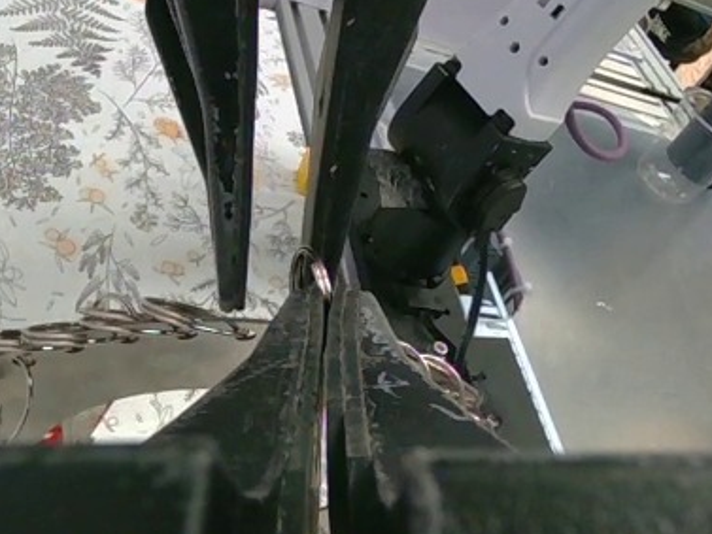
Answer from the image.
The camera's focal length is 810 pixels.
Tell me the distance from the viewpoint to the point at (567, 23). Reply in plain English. The camera sees the point at (567, 23) at a depth of 42.3 cm.
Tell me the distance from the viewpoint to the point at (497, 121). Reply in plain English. The camera sees the point at (497, 121) at a depth of 44.9 cm.
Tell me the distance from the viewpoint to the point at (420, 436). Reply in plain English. The camera sees the point at (420, 436) at a depth of 8.1 cm.
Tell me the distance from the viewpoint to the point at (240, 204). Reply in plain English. The camera sees the point at (240, 204) at a depth of 15.0 cm.
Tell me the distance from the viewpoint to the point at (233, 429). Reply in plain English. The camera sees the point at (233, 429) at a depth of 8.3 cm.
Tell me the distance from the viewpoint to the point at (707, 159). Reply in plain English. The camera sees the point at (707, 159) at a depth of 78.6 cm.
